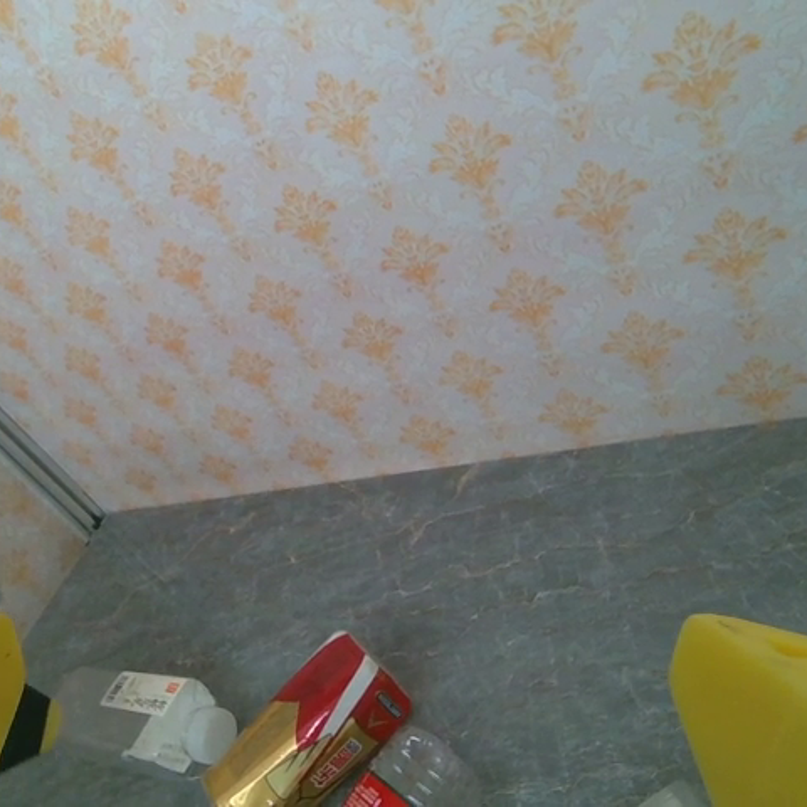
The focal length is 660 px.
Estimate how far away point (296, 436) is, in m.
0.714
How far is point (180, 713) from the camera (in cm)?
51.1
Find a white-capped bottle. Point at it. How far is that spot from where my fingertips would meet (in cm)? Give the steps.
Where the fingertips would meet: at (347, 645), depth ≈ 9.3 cm
White-capped bottle: at (157, 723), depth ≈ 51.0 cm
Ahead = object depth - fingertip depth = 51.0 - 9.3 = 41.7 cm
Right of the fingertips ≈ -14.7 cm
Down from the fingertips ≈ 21.9 cm
Straight-line distance = √(ahead² + right² + down²) = √(41.7² + (-14.7)² + 21.9²) = 49.3 cm
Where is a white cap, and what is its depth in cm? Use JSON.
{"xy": [212, 727], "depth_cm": 51.4}
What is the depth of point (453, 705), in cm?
46.4
